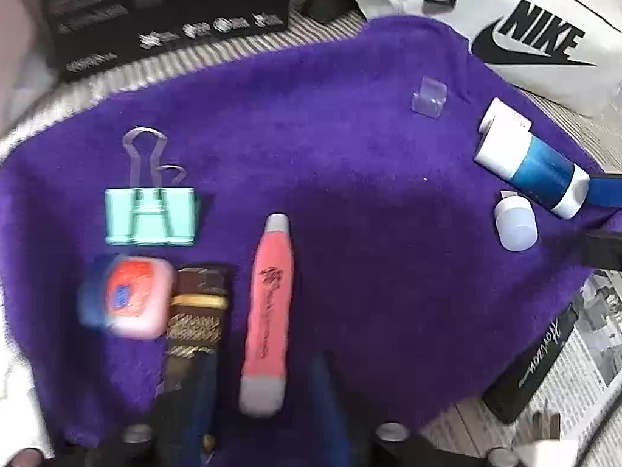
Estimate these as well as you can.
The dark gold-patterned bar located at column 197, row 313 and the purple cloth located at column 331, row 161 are 11.5 cm apart.
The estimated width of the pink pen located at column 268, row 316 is 1.6 cm.
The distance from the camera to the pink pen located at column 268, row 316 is 14.3 cm.
